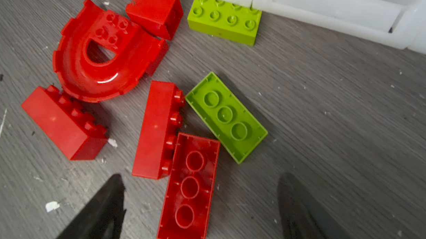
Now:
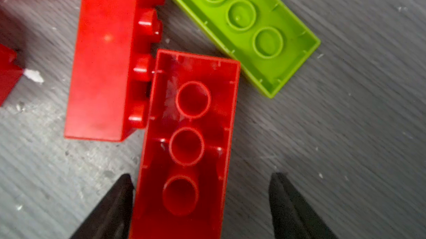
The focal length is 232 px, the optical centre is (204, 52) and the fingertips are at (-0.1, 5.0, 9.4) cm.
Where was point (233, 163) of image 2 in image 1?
[219, 205]
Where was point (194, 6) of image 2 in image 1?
[200, 108]
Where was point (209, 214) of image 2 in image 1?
[199, 229]
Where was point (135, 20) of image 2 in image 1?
[169, 117]
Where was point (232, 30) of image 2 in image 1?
[220, 123]
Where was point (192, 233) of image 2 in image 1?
out of view
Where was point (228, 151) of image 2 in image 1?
[211, 193]
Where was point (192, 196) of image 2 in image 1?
[191, 217]
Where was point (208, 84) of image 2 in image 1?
[203, 153]
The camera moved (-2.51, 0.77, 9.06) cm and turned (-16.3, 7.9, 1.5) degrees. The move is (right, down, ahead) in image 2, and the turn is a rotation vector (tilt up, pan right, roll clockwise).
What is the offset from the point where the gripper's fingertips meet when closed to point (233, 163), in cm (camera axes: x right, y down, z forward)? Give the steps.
Same point in image 1: (219, 205)
Lens distortion: small
With the camera's turn undone = (219, 205) rotated by (16.3, -7.9, -1.5) degrees = (190, 123)
Shift in x = 190 - 233 = -43 px
Pixels from centre = 190 - 204 = -14 px
Depth = (focal length × move right - pixels from centre × move ahead) / shift = (232 × (-2.51) - (-14) × 9.06) / (-43) = (-582.32 - (-126.84)) / (-43) = -455.48 / (-43) = 10.6 cm
Right of the camera ≈ 1.4 cm
Down from the camera ≈ 4.8 cm
From the fingertips = (right, down, depth) - fingertips = (1.4, 4.8, 10.6) - (-0.1, 5.0, 9.4) = (1.5, -0.2, 1.2) cm
Is that point where the fingertips would close? maybe
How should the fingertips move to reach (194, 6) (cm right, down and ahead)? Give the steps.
Same point in image 1: (200, 108)
Lens distortion: small, but non-square pixels can throw off triangulation
Depth by eye ≈ 10.3 cm
Right of the camera = (x - centre x) × depth / focal length = (194 - 204) × 10.3 / 232 = -0.4 cm
Down from the camera = (y - centre y) × depth / focal length = (6 - 52) × 10.3 / 232 = -2.0 cm
From the fingertips = (right, down, depth) - fingertips = (-0.4, -2.0, 10.3) - (-0.1, 5.0, 9.4) = (-0.3, -7.0, 0.9) cm
Is that point where the fingertips would close? no
